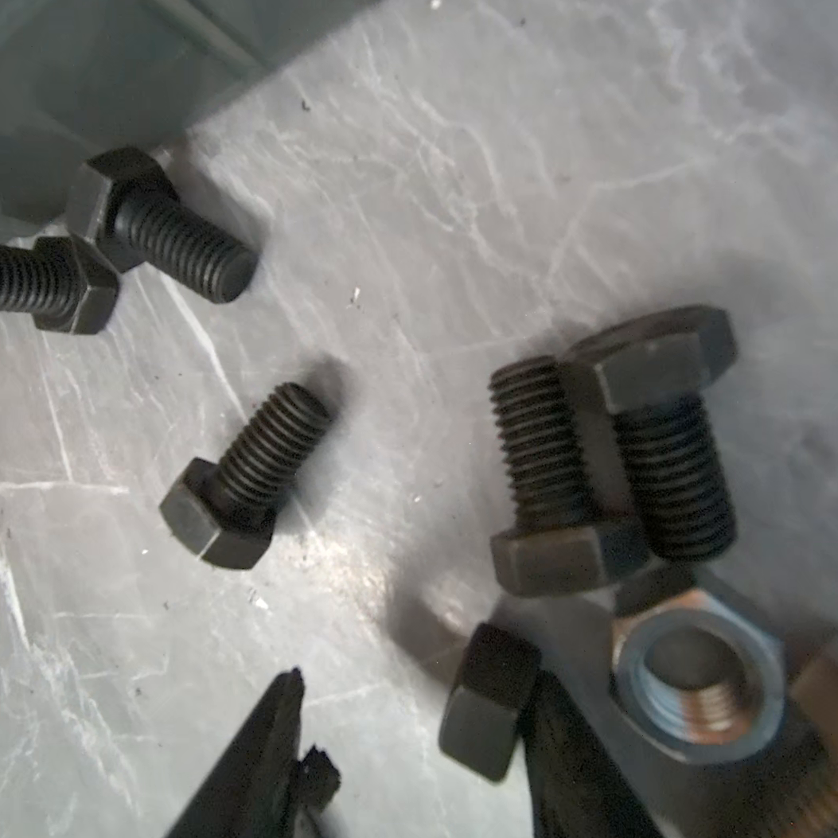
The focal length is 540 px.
Prompt: Trimming the picture from its right side, which would disappear sooner: the black screw at x=168, y=235 or the silver nut at x=698, y=659?
Response: The silver nut

Prompt: Does nudging the black screw at x=168, y=235 toward the left edge of the picture mean closing in on the silver nut at x=698, y=659 sideways?
Response: No

